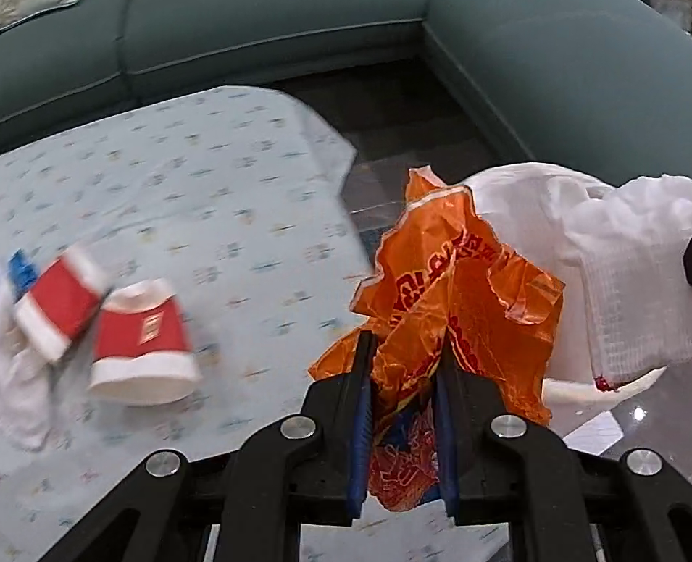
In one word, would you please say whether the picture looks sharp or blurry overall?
Blurry
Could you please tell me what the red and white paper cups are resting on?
The red and white paper cups are resting on a pale, patterned table covering.
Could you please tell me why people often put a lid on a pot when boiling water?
A lid keeps the heat in, so the water boils faster.
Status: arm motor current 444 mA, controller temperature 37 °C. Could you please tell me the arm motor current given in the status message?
The arm motor current is 444 mA.
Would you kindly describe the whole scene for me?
A black gripper is holding a crumpled orange wrapper near a white container beside a table. The table has a pale patterned covering with crumpled red and white paper cups on it. A green sofa and a dark tiled floor can be seen behind.
Judge whether the bin located at <517, 190> lies more than 40 in away from the camera. Reply YES or NO.
NO
